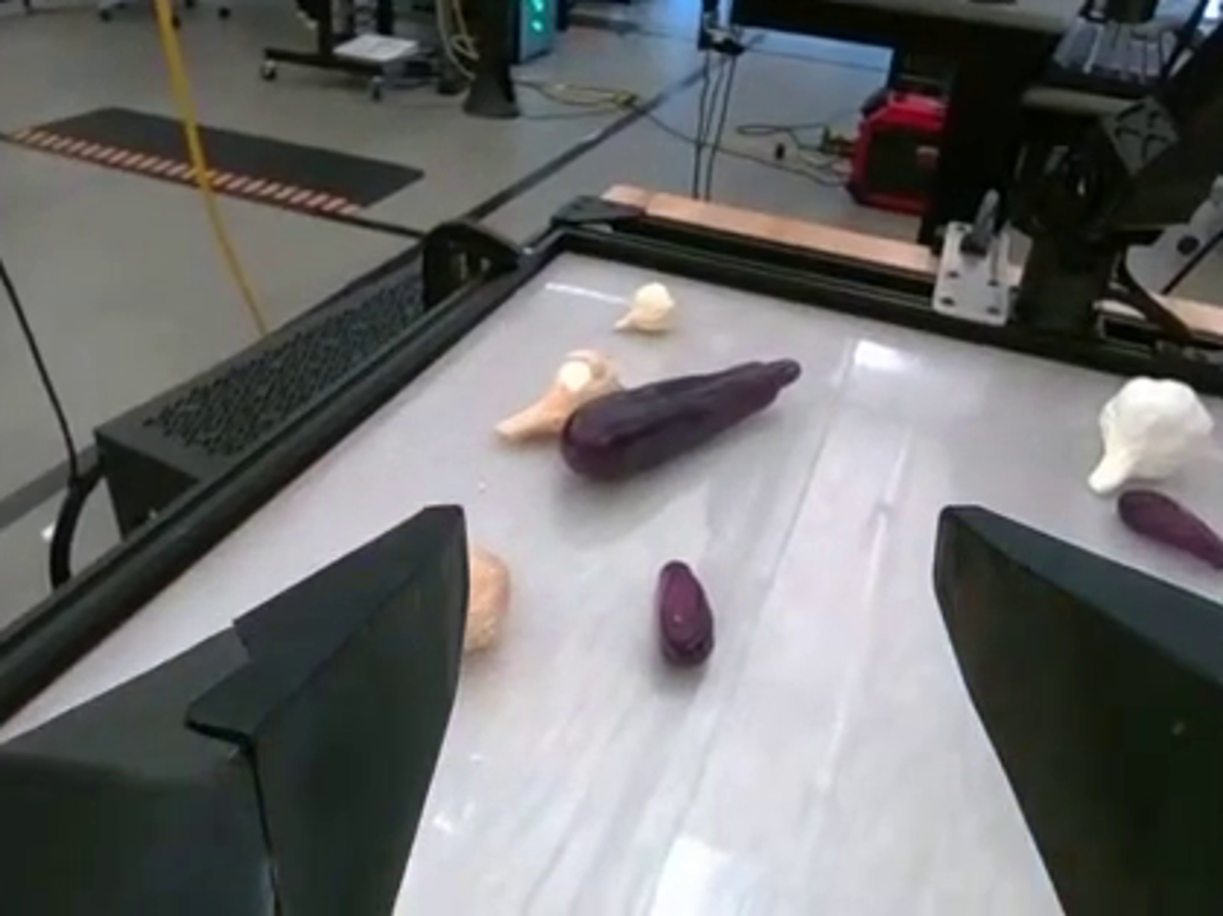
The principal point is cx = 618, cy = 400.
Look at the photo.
Give the position of the pale cream pointed garlic-like bulb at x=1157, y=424 in the camera frame (x forward, y left, z up), in m.
(0.501, -0.287, -0.013)
How many m is the small purple eggplant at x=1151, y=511 from the camera along each axis? The axes are x forward, y left, z up; give signed x, y, z.
(0.483, -0.274, -0.057)
